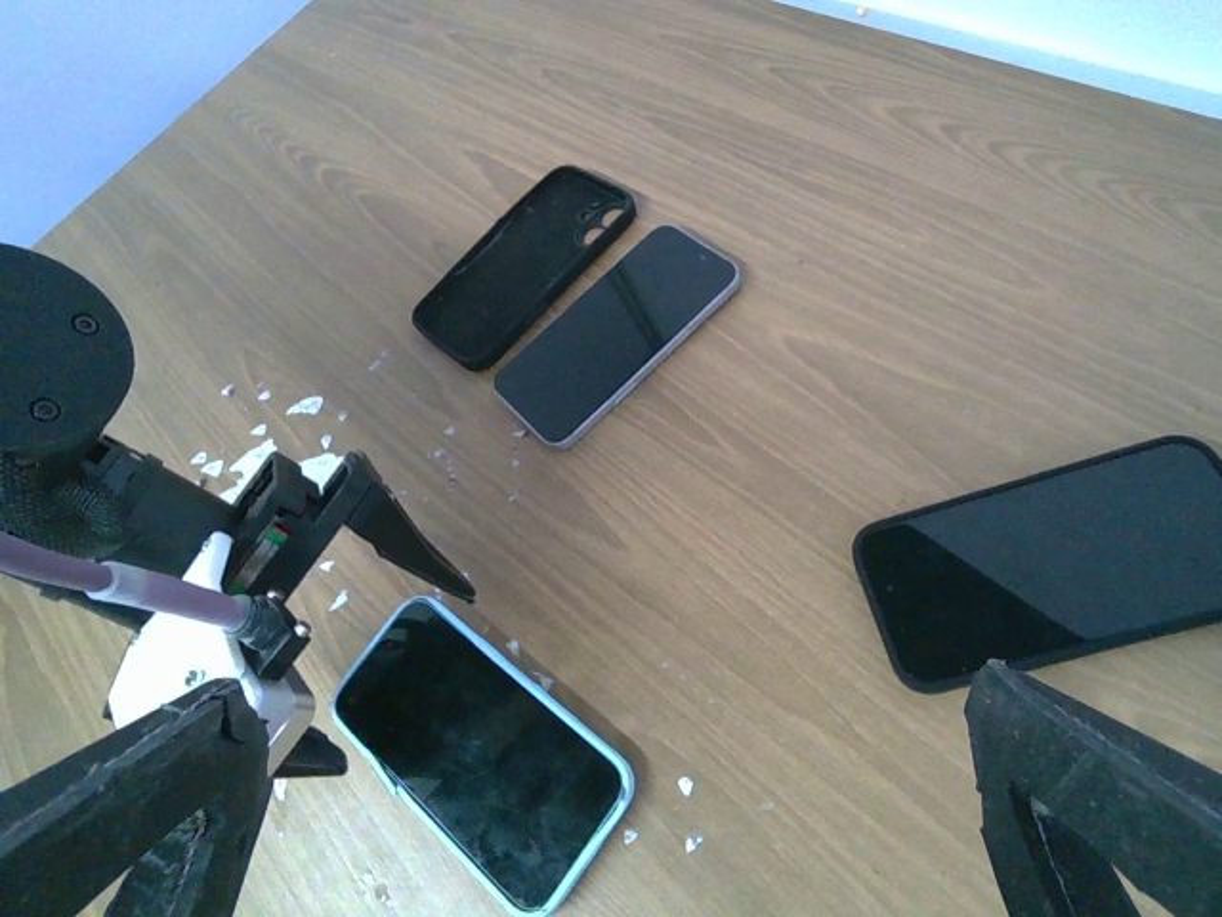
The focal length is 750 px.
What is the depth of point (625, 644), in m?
0.351
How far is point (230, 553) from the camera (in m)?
0.268
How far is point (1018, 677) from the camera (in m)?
0.086
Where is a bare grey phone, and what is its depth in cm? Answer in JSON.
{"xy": [619, 337], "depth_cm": 42.4}
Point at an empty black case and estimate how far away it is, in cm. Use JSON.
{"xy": [526, 264], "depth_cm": 47.5}
